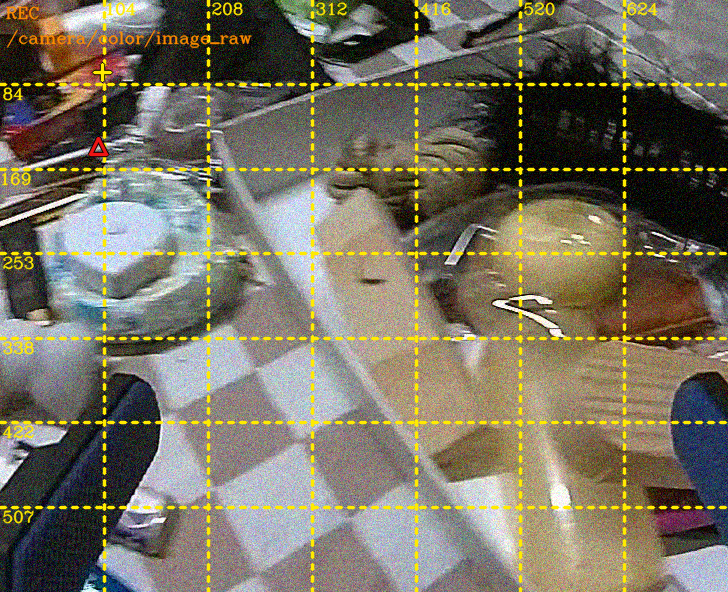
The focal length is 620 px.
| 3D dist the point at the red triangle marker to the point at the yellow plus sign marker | 2.5 inches |
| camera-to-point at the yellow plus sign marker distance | 13.5 inches |
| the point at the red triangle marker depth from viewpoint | 12.5 inches |
